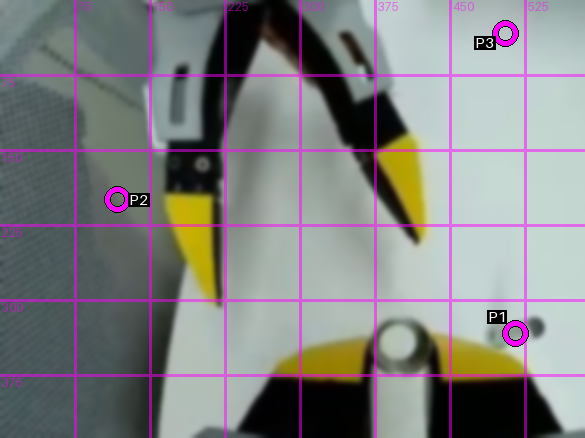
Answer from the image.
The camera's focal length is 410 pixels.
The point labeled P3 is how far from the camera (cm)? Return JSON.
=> {"answer_cm": 30.5}
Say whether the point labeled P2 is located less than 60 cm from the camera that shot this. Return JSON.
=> {"answer": true}
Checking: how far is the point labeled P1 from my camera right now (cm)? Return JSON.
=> {"answer_cm": 17.7}
